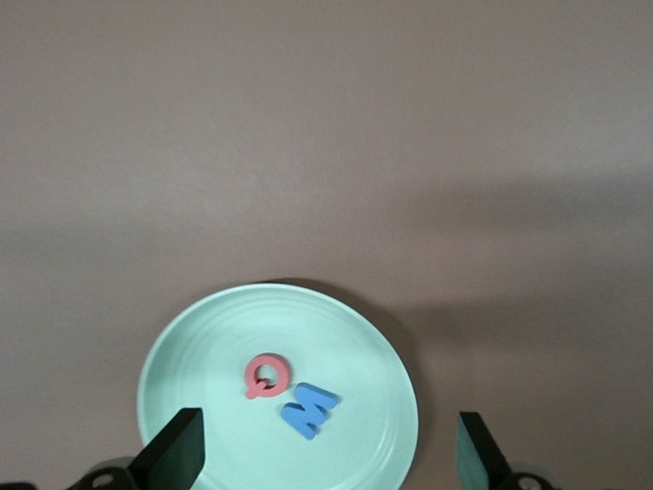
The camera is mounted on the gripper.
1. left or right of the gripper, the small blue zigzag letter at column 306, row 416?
left
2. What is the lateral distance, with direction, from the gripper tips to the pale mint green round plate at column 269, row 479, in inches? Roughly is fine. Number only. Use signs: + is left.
2
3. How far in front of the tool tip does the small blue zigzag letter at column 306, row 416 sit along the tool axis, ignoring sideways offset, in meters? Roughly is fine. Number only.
0.15
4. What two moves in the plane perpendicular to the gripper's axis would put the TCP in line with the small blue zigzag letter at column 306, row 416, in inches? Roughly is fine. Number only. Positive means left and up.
[1, -2]
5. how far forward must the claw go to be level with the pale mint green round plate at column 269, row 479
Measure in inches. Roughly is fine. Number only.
6
